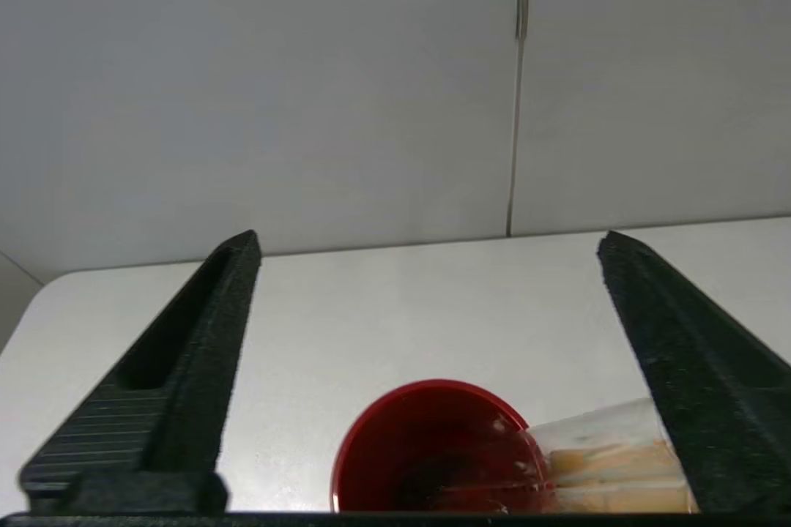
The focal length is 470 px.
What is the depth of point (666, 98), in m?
0.259
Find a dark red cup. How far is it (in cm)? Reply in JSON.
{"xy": [413, 452], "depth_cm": 23.6}
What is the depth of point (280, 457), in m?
0.282
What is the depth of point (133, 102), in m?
0.275
